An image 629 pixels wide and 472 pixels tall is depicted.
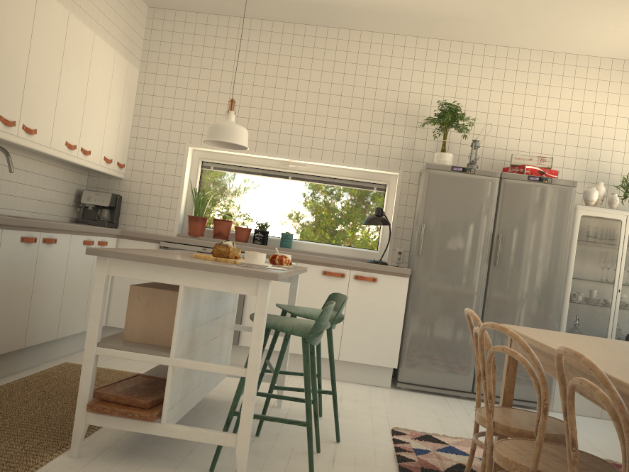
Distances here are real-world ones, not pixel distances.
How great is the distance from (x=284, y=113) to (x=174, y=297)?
3062 mm

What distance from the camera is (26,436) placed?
2.72 meters

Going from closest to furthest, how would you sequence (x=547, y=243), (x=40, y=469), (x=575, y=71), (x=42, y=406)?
(x=40, y=469), (x=42, y=406), (x=547, y=243), (x=575, y=71)

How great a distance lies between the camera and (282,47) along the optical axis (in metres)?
5.46

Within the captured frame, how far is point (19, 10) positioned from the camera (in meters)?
3.63

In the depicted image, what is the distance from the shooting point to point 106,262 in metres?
2.59

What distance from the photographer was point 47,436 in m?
2.75

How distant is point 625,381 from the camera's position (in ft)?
5.06

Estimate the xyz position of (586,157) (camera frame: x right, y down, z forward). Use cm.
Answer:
(228, -66, 525)

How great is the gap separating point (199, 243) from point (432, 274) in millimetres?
1804

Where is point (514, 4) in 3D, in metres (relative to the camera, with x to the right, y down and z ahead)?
(1.42, -1.65, 4.49)

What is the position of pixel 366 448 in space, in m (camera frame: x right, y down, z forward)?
(0.27, 1.09, 3.22)

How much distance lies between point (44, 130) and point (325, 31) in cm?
253

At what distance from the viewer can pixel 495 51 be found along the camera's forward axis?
5336mm

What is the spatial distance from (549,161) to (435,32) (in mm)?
1431

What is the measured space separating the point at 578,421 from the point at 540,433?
10.2 ft

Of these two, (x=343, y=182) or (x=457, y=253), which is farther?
(x=343, y=182)

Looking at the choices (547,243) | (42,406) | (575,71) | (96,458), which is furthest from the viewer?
(575,71)

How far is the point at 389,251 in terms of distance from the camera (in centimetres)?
534

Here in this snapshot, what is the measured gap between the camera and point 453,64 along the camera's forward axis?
17.6 feet

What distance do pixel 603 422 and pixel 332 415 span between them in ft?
7.25

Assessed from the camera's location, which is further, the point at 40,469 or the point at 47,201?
the point at 47,201

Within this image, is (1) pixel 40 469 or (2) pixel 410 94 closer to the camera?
(1) pixel 40 469
